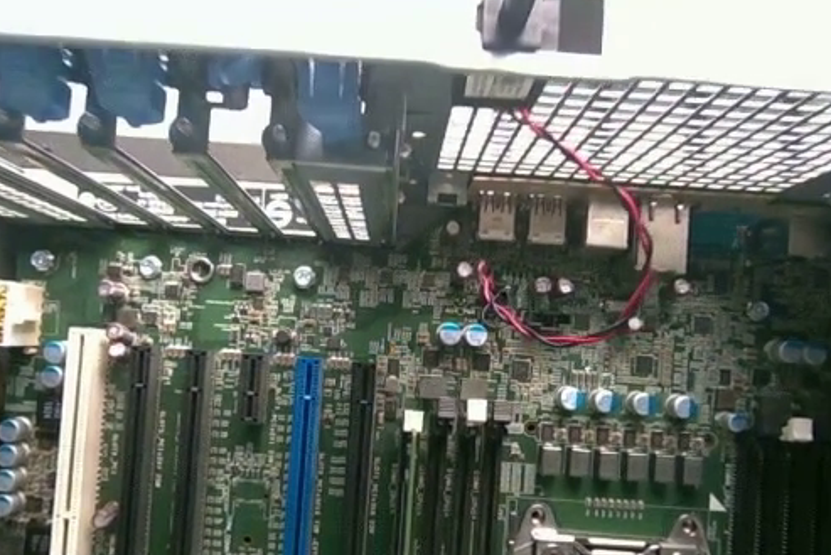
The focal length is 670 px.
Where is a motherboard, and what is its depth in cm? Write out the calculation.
Location: (290, 419)
Edge pixels: (0, 472), (789, 461)
Size in the image = √((789 - 0)² + (472 - 461)²) = 789 px
True size ≈ 29.1 cm
Depth = focal length × true size / size in the image = 670 × 29.1 / 789 = 24.7 cm
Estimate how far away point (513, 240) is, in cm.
23.6
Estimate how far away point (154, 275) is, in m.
0.251
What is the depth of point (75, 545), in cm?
23.3
